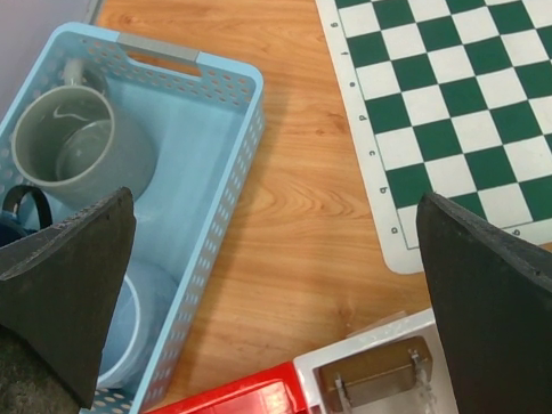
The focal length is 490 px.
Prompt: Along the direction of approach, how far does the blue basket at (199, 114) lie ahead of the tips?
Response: 25.3 centimeters.

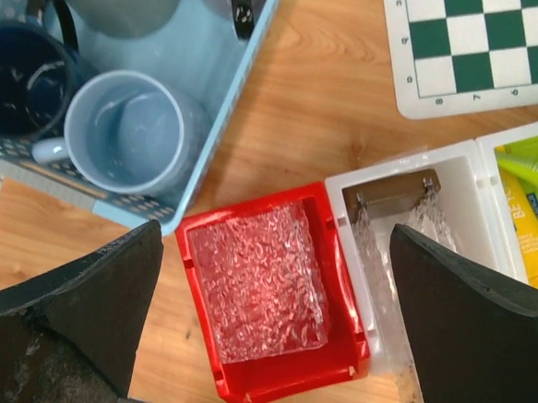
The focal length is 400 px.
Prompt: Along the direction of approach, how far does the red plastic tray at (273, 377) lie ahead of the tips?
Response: 0.6 centimeters.

